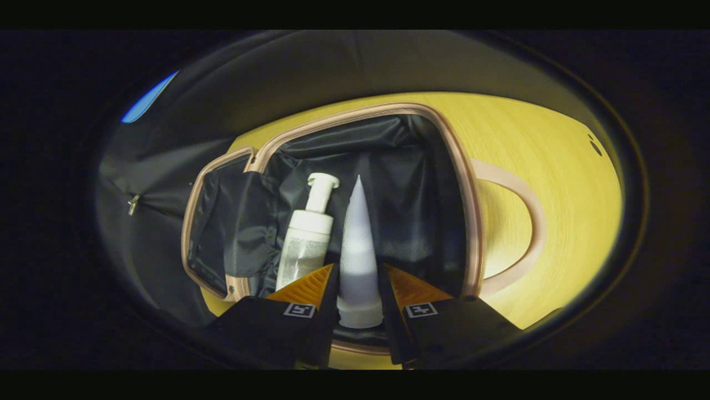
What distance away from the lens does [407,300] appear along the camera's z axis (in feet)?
0.27

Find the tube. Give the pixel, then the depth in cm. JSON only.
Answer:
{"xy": [358, 255], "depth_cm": 13.0}

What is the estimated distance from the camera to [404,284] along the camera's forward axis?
0.11 meters

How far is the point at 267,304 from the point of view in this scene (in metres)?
0.07

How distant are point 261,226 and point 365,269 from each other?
0.15m

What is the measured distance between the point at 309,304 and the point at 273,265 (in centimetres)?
15.2

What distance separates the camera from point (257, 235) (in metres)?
0.19

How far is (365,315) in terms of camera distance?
10.8cm

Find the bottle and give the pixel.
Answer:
(308, 238)

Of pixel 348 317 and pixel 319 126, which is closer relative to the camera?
pixel 348 317

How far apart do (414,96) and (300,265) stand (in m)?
0.36

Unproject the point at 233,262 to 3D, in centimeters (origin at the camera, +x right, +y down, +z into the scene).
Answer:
(-15.5, 7.1, 15.9)

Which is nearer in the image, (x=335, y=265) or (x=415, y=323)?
(x=415, y=323)

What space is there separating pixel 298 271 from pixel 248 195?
0.13 m

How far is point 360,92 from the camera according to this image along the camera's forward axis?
238 millimetres

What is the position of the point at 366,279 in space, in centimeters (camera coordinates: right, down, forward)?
(0.9, 5.8, 12.2)

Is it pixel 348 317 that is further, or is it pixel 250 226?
pixel 250 226

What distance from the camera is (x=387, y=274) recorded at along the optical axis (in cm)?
12.3

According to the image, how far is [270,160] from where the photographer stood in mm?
206

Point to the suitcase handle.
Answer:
(539, 223)
